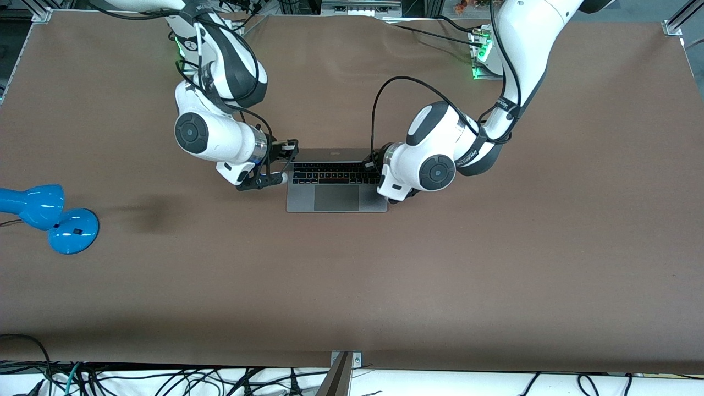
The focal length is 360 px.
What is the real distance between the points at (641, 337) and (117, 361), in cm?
141.5
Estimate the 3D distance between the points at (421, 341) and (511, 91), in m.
0.672
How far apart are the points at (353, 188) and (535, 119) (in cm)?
65.5
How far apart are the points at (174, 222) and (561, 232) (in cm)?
116.3
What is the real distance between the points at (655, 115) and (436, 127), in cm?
103.5
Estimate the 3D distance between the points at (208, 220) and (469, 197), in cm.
79.9
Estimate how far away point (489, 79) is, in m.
1.246
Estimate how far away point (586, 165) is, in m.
1.140
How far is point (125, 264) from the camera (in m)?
1.041
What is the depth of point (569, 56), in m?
1.280
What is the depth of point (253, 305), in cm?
100.4
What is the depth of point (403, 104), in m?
1.213
